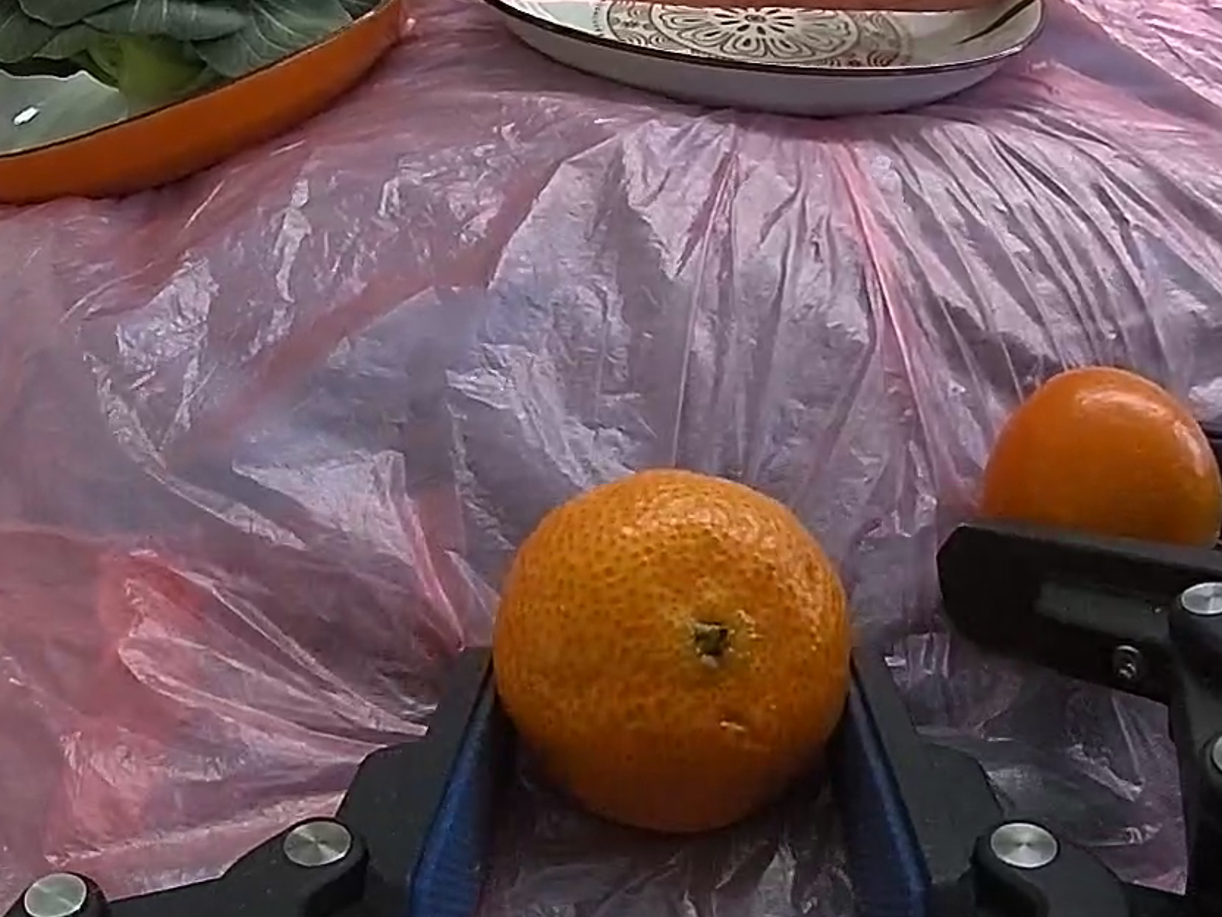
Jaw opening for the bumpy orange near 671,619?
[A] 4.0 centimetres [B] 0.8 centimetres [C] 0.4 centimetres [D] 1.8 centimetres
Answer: A
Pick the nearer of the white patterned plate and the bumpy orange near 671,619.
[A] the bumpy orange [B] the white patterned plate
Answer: A
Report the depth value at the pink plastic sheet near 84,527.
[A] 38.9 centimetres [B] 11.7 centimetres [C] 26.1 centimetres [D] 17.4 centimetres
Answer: B
